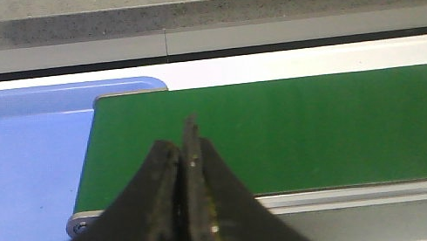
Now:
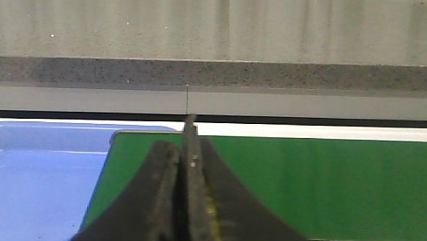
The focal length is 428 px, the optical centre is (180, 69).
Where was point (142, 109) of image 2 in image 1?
[122, 57]
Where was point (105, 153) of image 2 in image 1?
[90, 111]
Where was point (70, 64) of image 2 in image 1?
[41, 23]
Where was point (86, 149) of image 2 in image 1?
[73, 109]
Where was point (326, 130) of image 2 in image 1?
[304, 54]
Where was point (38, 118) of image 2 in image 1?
[21, 78]
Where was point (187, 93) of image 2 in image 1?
[165, 36]
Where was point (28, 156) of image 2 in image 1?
[17, 124]
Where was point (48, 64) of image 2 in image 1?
[19, 26]
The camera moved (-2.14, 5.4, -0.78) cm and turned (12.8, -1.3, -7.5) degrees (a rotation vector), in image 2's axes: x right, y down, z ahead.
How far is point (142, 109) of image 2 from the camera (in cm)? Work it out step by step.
Match in image 1: (122, 57)
Lens distortion: small
Without the rotation = (122, 57) rotated by (-12.8, 1.3, 7.5) degrees = (127, 146)
Disparity in y = 146 - 109 = 37 px
Pixels from centre = 146 - 69 = 77 px
Depth = (focal length * move down - pixels from centre * move ahead) / disparity = (428 * 5.4 - 77 * (-0.78)) / 37 = (2311.2 - (-60.06)) / 37 = 2371.26 / 37 = 64.1 cm
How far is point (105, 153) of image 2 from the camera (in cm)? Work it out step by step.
Match in image 1: (90, 111)
Lens distortion: small
Without the rotation = (90, 111) rotated by (-12.8, 1.3, 7.5) degrees = (85, 198)
Disparity in y = 198 - 153 = 45 px
Pixels from centre = 198 - 69 = 129 px
Depth = (focal length * move down - pixels from centre * move ahead) / disparity = (428 * 5.4 - 129 * (-0.78)) / 45 = (2311.2 - (-100.62)) / 45 = 2411.82 / 45 = 53.6 cm
